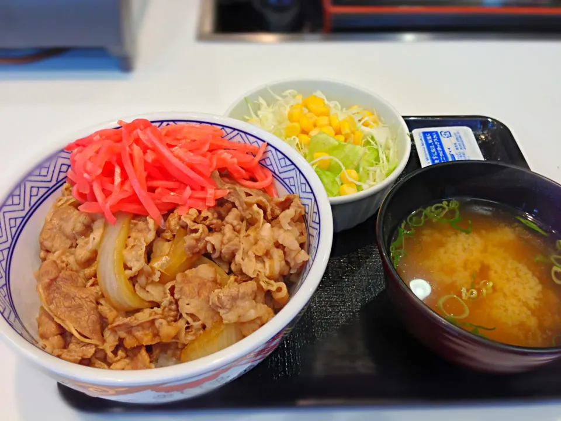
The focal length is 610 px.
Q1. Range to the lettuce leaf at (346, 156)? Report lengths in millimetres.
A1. 407 mm.

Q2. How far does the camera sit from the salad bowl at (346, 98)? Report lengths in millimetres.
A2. About 450 mm.

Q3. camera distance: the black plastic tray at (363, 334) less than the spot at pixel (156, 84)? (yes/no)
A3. Yes

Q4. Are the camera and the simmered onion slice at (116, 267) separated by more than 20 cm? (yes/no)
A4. Yes

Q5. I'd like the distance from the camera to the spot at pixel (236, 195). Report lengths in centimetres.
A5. 32.5 cm, roughly.

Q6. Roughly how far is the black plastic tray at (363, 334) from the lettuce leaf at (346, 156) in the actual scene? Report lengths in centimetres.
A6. Roughly 12.6 cm.

